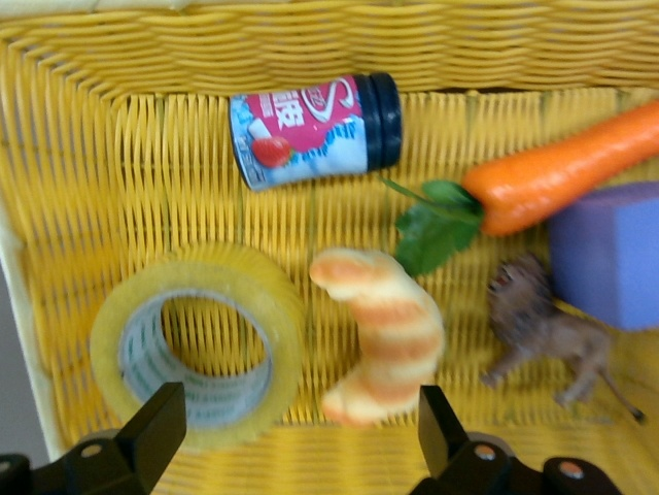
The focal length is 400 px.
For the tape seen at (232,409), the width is 4.4 in.
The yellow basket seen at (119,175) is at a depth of 9.1 in.
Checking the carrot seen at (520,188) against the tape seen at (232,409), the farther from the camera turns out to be the tape.
